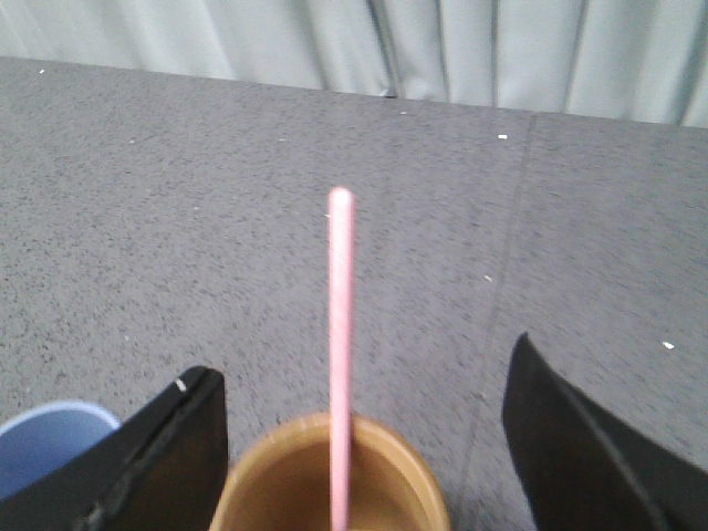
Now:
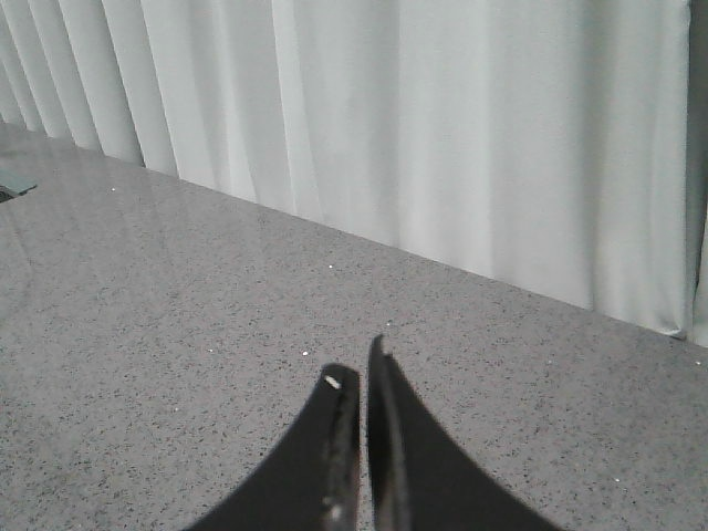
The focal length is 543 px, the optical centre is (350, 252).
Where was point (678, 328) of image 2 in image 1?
[387, 87]
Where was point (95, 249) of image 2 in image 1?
out of view
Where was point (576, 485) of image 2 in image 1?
[292, 228]
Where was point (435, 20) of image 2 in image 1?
out of view
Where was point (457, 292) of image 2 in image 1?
[202, 98]
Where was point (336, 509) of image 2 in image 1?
on the gripper
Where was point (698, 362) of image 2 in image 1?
[404, 112]
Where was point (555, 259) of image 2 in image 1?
[281, 45]
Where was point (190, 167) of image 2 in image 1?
out of view
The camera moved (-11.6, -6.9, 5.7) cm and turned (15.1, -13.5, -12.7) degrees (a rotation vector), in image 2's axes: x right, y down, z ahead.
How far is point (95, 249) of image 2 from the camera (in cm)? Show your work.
Match in image 1: out of view, so can't triangulate
Estimated depth ≈ 78.0 cm
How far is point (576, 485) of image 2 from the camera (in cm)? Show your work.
Match in image 1: (292, 228)
Lens distortion: small
Corrected for the turn = (292, 228) rotated by (-15.1, 13.5, 12.7) degrees = (411, 375)
Parallax in x = 411 - 576 = -165 px
Pixels from centre = 411 - 350 = 61 px
Depth = (focal length × move right - pixels from centre × move ahead) / parallax = (543 × (-11.6) - 61 × 5.7) / (-165) = (-6298.8 - 347.7) / (-165) = -6646.5 / (-165) = 40.3 cm
